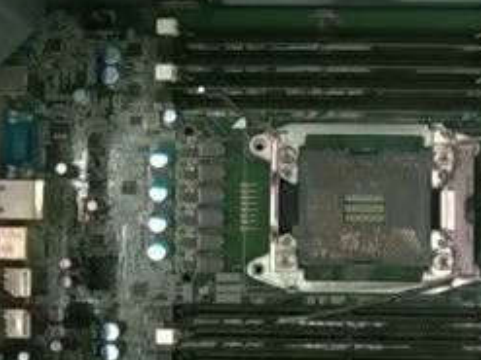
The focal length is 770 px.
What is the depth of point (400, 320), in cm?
34.5
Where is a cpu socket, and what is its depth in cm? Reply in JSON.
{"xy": [370, 199], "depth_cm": 34.6}
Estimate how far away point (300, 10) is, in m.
0.35
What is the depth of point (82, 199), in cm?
35.2
